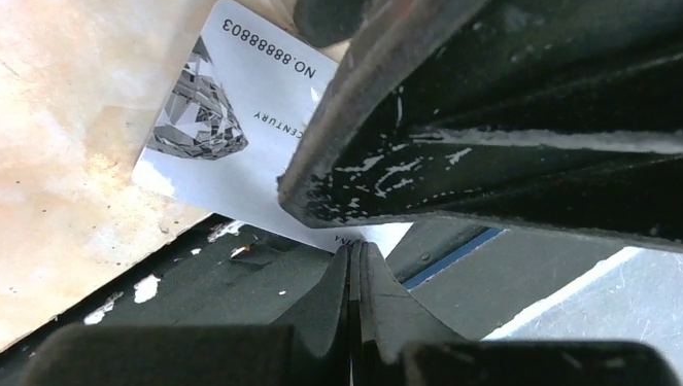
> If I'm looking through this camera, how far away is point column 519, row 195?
0.068 m
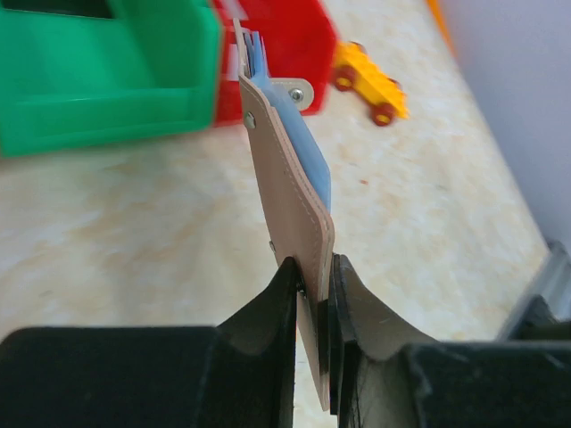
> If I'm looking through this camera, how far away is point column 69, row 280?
0.218 m
